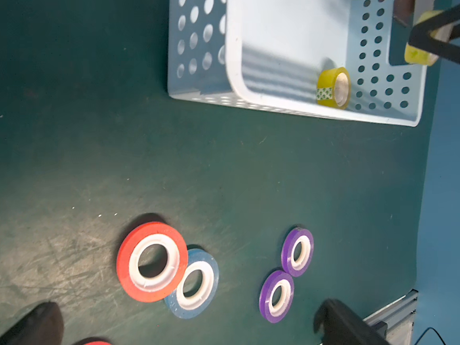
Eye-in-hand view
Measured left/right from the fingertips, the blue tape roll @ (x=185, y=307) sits 0.6 centimeters to the left.
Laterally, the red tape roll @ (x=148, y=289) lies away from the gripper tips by 3.3 centimeters to the left.
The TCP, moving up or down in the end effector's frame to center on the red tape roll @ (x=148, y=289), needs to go 8.9 centimeters down.
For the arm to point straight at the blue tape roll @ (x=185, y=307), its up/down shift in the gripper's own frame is 12.7 centimeters down.
